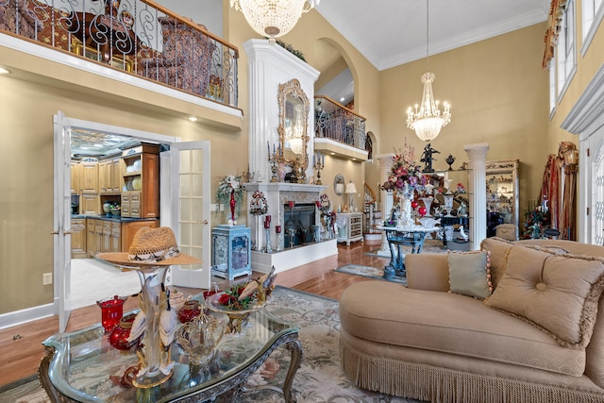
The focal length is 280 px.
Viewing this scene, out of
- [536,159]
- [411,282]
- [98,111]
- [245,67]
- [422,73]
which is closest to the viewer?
[411,282]

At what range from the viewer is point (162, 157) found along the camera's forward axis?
5457mm

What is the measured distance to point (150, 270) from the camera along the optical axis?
50.1 inches

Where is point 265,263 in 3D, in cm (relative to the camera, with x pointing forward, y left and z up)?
(504, 66, -112)

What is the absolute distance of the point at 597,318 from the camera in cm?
152

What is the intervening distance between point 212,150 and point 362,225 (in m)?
5.40

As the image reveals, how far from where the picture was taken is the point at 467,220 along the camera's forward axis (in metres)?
7.39

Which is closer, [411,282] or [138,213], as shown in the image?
[411,282]

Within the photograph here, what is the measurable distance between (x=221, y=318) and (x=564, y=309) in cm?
210

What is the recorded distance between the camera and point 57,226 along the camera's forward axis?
322cm

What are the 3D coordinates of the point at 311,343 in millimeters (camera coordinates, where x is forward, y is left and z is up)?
(2506, -89, -1269)

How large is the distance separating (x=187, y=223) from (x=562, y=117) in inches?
274

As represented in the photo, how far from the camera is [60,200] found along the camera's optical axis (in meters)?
2.74

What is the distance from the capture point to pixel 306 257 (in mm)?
5734

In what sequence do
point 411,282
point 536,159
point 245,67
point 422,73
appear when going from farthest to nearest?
point 422,73 → point 536,159 → point 245,67 → point 411,282

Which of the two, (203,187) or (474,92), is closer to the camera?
(203,187)

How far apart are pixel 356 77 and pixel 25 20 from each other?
25.3 ft

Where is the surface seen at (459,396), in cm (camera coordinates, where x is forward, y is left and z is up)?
(165, -93, -116)

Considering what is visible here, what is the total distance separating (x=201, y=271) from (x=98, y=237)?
4.10 meters

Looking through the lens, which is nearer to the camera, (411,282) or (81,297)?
(411,282)

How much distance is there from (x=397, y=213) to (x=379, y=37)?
6640 mm

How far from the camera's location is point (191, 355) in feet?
4.83

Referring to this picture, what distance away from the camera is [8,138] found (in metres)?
2.97
